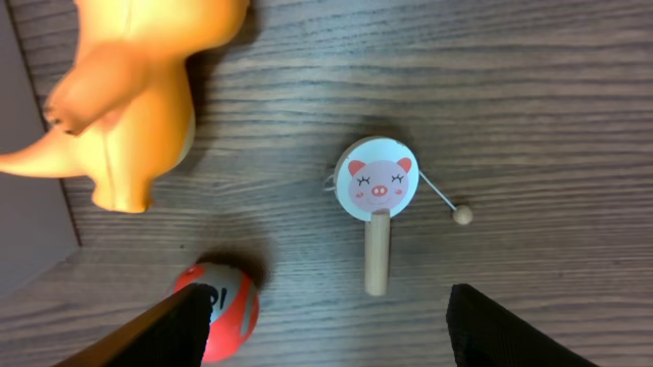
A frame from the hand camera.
Measured left/right from the fingertips, the orange dinosaur toy seen at x=118, y=112 sits 0.088 meters left.
Measured along the approach axis, the fingertips are short of the orange dinosaur toy seen at x=118, y=112 by 0.068 meters.
To be in line with the pig-face drum toy seen at x=378, y=169, the fingertips should slide 0.029 meters right.
To be level with the pig-face drum toy seen at x=378, y=169, the gripper must still advance 0.094 meters.
